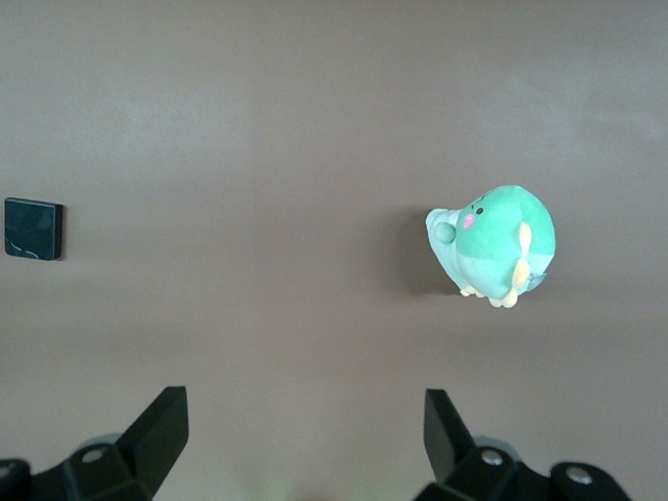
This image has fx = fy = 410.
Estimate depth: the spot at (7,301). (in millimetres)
About 612 mm.
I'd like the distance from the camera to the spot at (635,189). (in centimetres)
58.0 cm or so.
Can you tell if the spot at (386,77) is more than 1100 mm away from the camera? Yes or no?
no
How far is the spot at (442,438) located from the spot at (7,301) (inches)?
Best guess: 28.6 in.
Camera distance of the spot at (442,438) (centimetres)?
Its depth is about 12.3 cm.
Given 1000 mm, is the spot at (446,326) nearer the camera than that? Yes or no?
yes
